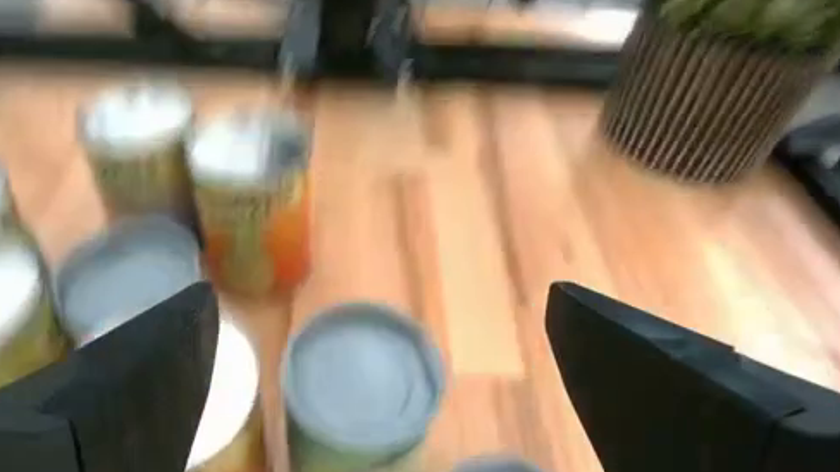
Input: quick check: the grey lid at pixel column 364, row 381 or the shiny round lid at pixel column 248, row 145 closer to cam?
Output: I'd say the grey lid.
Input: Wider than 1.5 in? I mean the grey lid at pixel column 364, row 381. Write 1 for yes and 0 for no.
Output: 1
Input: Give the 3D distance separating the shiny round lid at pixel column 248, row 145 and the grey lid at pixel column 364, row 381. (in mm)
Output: That's roughly 140 mm.
